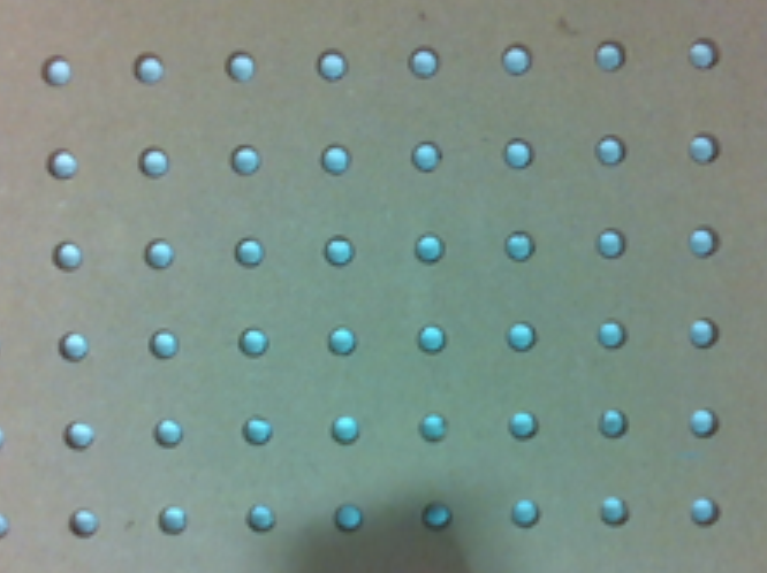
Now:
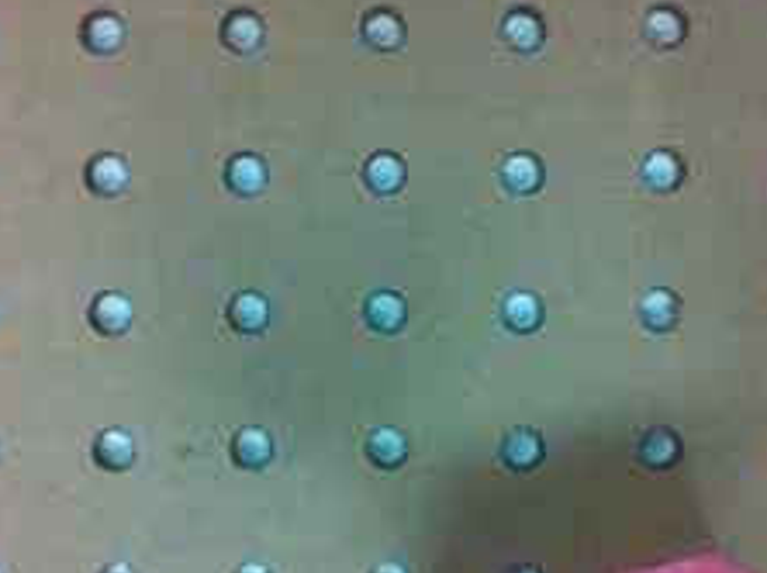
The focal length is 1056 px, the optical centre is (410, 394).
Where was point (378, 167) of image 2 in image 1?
[249, 339]
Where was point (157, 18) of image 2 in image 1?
[104, 248]
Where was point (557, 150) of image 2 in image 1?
[363, 327]
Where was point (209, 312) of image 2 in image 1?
[142, 434]
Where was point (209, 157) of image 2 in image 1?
[139, 334]
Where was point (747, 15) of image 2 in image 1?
[482, 241]
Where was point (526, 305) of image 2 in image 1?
[349, 424]
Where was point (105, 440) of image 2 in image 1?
[77, 516]
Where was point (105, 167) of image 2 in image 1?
[73, 342]
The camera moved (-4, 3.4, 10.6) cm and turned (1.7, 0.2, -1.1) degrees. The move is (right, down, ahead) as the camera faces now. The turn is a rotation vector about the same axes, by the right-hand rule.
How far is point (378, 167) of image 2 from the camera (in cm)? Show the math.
In image 1: (249, 339)
Lens distortion: small
Corrected for the turn = (249, 339) rotated by (-1.7, -0.2, 1.1) degrees = (246, 367)
Shift in y = 367 − 167 = 200 px
Pixels from centre = 367 − 394 = -27 px
Depth = (focal length × move down − pixels from centre × move ahead) / shift = (1056 × 3.4 − (-27) × 10.6) / 200 = (3590.4 − (-286.2)) / 200 = 3876.6 / 200 = 19.4 cm
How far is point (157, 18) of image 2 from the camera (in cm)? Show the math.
In image 1: (104, 248)
Lens distortion: small
Corrected for the turn = (104, 248) rotated by (-1.7, -0.2, 1.1) degrees = (104, 274)
Shift in y = 274 − 18 = 256 px
Pixels from centre = 274 − 394 = -120 px
Depth = (focal length × move down − pixels from centre × move ahead) / shift = (1056 × 3.4 − (-120) × 10.6) / 256 = (3590.4 − (-1272)) / 256 = 4862.4 / 256 = 19.0 cm
